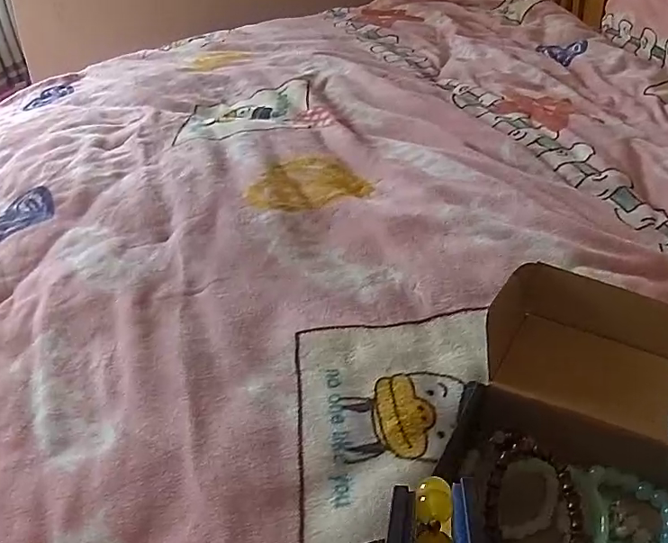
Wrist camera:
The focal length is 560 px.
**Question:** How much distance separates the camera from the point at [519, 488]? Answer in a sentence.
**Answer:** It's 262 millimetres away.

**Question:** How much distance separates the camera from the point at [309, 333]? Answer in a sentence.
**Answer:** It's 392 millimetres away.

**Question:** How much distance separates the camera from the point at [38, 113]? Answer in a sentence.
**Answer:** It's 949 millimetres away.

